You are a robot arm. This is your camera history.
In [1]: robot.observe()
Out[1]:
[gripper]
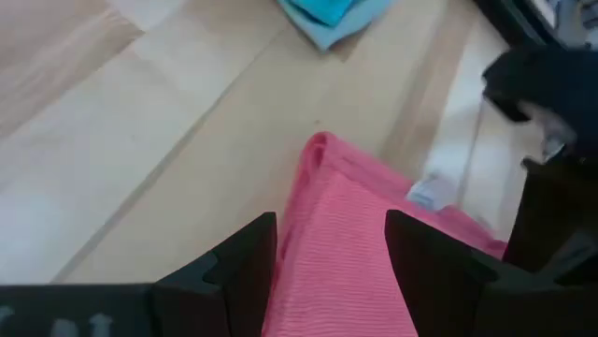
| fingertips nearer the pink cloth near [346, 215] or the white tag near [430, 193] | the pink cloth |
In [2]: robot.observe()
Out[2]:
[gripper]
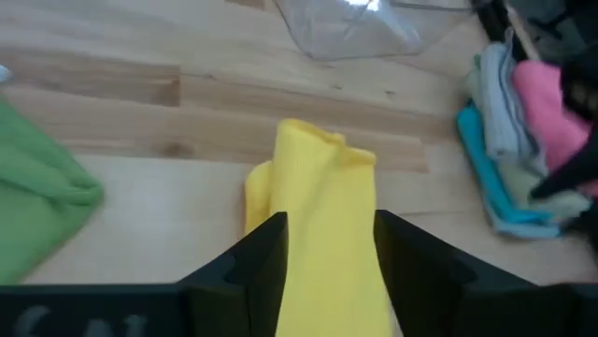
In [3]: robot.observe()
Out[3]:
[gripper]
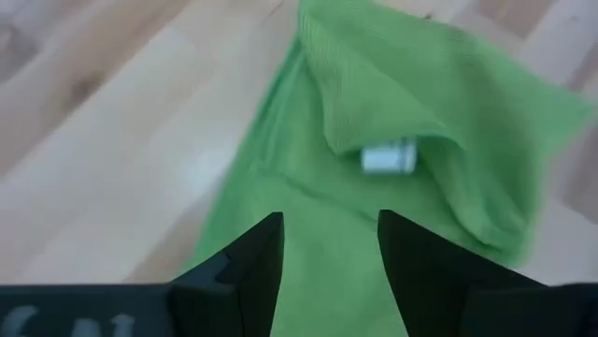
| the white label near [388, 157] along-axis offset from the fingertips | 0.045 m |
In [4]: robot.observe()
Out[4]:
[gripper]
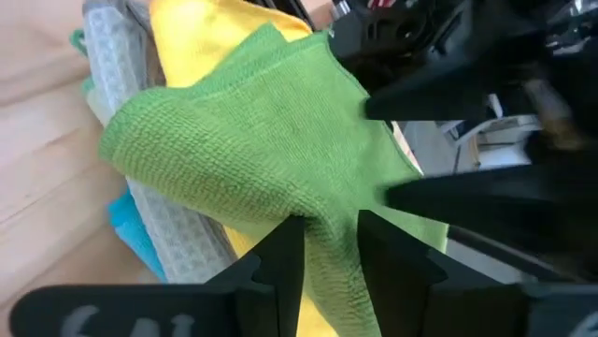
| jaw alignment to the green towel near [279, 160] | left: 0.018 m; up: 0.020 m |
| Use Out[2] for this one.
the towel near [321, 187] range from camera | 0.219 m |
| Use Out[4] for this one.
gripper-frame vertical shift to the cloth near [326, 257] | down: 0.011 m |
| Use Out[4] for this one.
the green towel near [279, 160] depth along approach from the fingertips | 0.013 m |
